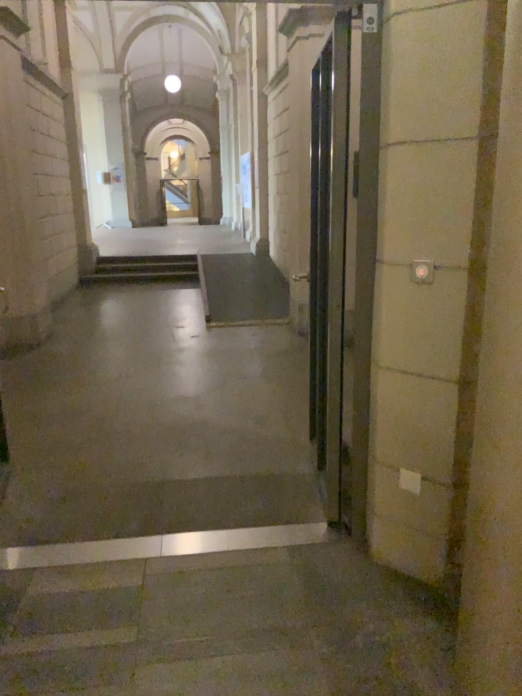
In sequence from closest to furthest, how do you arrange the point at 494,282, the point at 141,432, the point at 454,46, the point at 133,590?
1. the point at 494,282
2. the point at 454,46
3. the point at 133,590
4. the point at 141,432

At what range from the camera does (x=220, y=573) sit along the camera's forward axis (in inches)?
91.6

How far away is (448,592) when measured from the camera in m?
2.14

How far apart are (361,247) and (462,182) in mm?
448

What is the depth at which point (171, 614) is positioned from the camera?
211 cm

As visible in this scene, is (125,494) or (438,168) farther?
(125,494)

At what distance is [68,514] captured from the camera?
2779 millimetres

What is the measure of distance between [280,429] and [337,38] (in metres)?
2.35

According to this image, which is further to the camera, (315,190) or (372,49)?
(315,190)

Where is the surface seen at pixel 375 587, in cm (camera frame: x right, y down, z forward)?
(45, 95, 224)

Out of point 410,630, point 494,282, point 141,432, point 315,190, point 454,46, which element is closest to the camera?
point 494,282

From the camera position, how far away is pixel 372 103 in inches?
81.0

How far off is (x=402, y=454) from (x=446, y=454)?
185 mm

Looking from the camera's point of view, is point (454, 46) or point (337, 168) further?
point (337, 168)

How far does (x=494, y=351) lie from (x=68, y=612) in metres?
1.76

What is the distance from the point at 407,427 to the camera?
218 cm

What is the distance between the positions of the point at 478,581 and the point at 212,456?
6.55 ft

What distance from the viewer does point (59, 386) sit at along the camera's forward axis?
4598 mm

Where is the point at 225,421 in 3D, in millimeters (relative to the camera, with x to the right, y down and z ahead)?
(-231, 548, 3918)

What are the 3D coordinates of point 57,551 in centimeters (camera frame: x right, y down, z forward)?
(-87, 90, 247)

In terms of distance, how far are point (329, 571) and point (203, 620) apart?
21.5 inches

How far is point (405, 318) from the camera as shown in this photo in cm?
210

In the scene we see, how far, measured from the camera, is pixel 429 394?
2.10 metres
